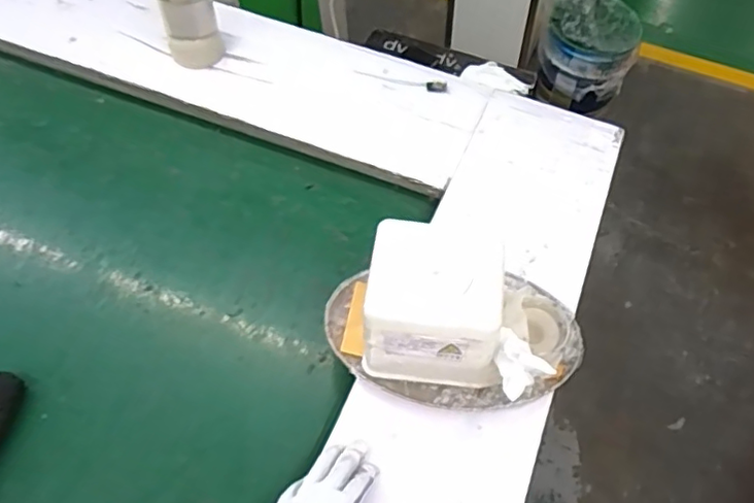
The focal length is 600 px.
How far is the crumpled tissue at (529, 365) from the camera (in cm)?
69.4
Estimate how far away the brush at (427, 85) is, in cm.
108.1
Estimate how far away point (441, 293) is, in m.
0.663
